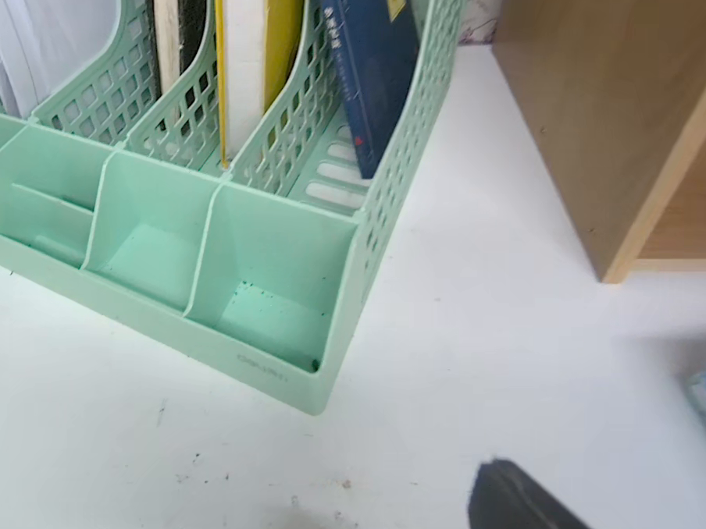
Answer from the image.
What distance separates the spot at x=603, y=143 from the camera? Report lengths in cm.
36.8 cm.

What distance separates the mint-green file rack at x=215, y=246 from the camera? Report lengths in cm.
30.4 cm.

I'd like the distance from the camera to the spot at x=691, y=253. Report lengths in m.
0.376 m.

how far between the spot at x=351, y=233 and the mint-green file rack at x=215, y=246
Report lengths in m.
0.082 m.

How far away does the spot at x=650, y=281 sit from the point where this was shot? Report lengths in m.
0.379 m.

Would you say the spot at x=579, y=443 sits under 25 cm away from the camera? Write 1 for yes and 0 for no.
0

